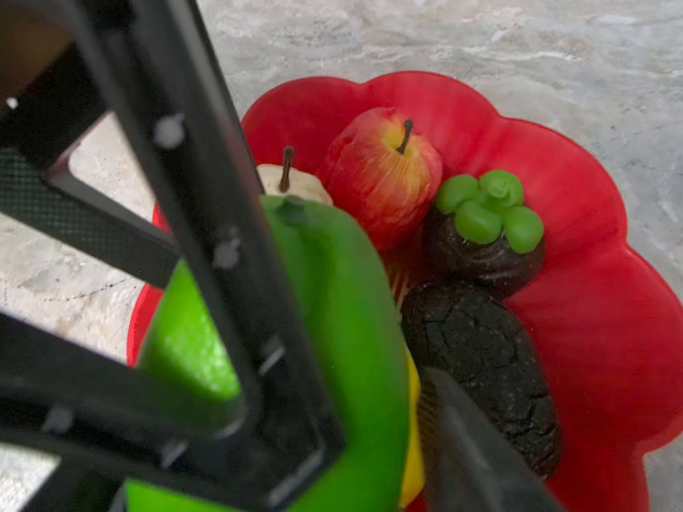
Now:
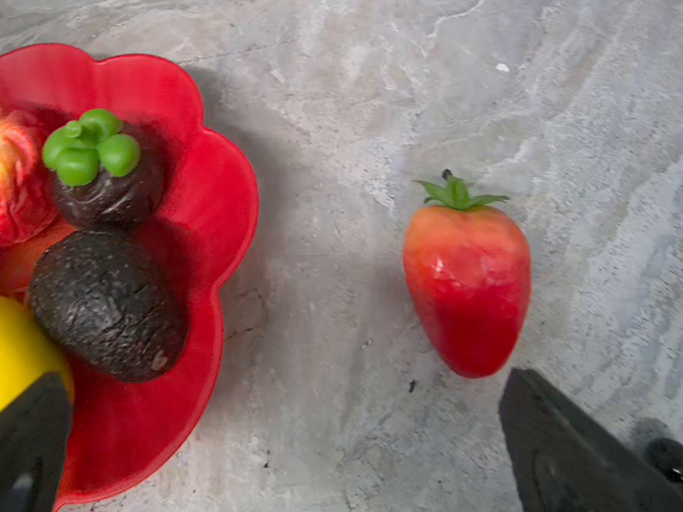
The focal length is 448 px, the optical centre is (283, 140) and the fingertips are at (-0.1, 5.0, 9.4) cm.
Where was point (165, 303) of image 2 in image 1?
[558, 424]
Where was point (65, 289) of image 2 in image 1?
[472, 349]
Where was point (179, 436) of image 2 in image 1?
out of view
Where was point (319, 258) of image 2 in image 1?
out of view
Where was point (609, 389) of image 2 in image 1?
out of view
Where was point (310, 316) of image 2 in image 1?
out of view
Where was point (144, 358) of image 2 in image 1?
[536, 473]
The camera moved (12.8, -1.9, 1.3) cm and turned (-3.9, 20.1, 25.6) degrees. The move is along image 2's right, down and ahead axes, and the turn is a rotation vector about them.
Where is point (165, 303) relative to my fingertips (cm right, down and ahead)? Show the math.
Same point in image 1: (558, 424)
Lens distortion: small
Corrected for the turn = (558, 424) rotated by (3.9, -20.1, -25.6) degrees = (441, 256)
Disparity in x = 441 − 165 = 276 px
Pixels from centre = 441 − 283 = 158 px
Depth = (focal length × move right − pixels from centre × move ahead) ÷ disparity = (448 × 12.8 − 158 × 1.3) ÷ 276 = (5734.4 − 205.4) ÷ 276 = 5529 ÷ 276 = 20.0 cm
Right of the camera ≈ -5.3 cm
Down from the camera ≈ 6.9 cm
From the fingertips = (right, down, depth) − fingertips = (-5.3, 6.9, 20.0) − (-0.1, 5.0, 9.4) = (-5.2, 1.9, 10.6) cm
If I closed now, would that point be between the fingertips? no
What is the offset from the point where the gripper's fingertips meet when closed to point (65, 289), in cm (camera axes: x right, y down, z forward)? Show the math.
Same point in image 1: (472, 349)
Lens distortion: small
Corrected for the turn = (472, 349) rotated by (3.9, -20.1, -25.6) degrees = (362, 238)
Disparity in x = 362 − 65 = 297 px
Pixels from centre = 362 − 283 = 79 px
Depth = (focal length × move right − pixels from centre × move ahead) ÷ disparity = (448 × 12.8 − 79 × 1.3) ÷ 297 = (5734.4 − 102.7) ÷ 297 = 5631.7 ÷ 297 = 19.0 cm
Right of the camera ≈ -9.3 cm
Down from the camera ≈ 5.9 cm
From the fingertips = (right, down, depth) − fingertips = (-9.3, 5.9, 19.0) − (-0.1, 5.0, 9.4) = (-9.2, 0.9, 9.6) cm
If I closed now, would that point be between the fingertips? no
